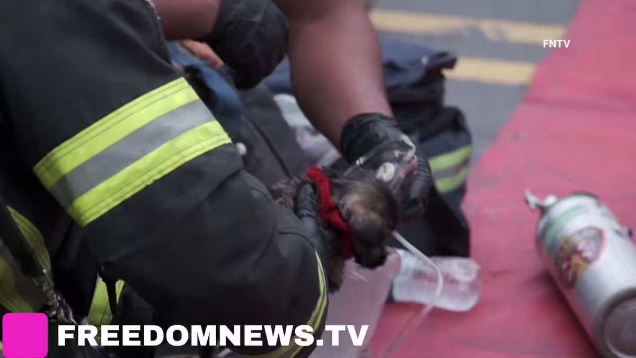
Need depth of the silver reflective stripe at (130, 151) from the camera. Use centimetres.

about 145 centimeters

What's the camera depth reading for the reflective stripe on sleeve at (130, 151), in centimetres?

about 145 centimeters

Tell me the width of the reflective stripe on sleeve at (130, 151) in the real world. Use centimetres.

about 8 centimeters

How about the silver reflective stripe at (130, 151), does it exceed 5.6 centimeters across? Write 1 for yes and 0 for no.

0

